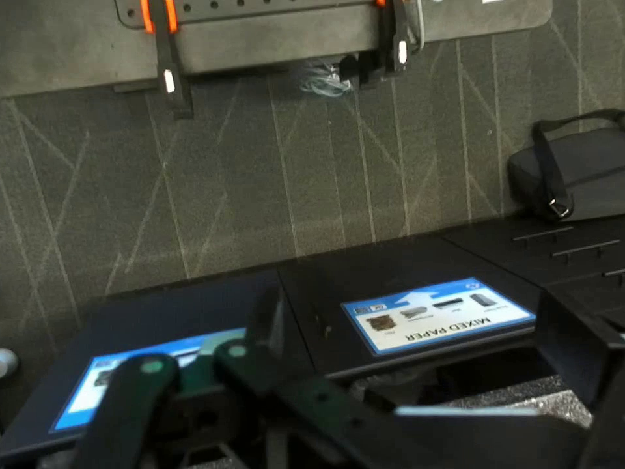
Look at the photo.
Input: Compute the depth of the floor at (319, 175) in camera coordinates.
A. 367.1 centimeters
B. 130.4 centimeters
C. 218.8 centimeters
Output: B
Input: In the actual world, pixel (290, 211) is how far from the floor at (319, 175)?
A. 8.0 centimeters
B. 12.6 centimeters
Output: B
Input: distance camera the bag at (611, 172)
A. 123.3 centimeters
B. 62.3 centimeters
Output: A
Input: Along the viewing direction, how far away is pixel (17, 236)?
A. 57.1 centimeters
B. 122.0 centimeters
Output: B
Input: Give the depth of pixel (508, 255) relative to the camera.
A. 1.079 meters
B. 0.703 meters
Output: A
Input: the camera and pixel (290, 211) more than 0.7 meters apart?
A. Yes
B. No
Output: A
